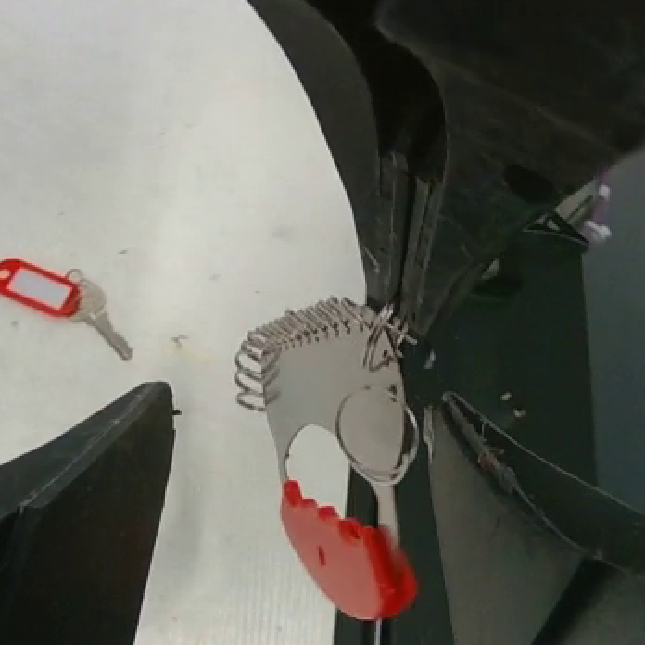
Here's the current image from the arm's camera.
If the gripper were to line up with the key at <49, 288>, would it shift left or right?
A: left B: right
A
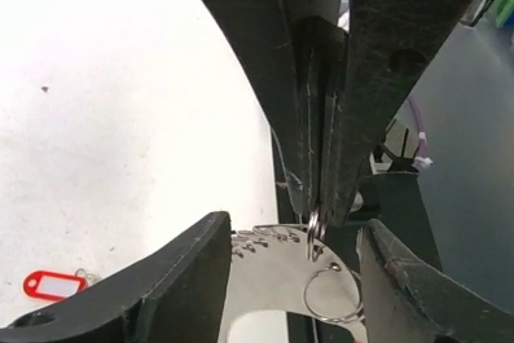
If the gripper were to line up with the red tag at <55, 282>, would it shift left or right?
A: right B: left
B
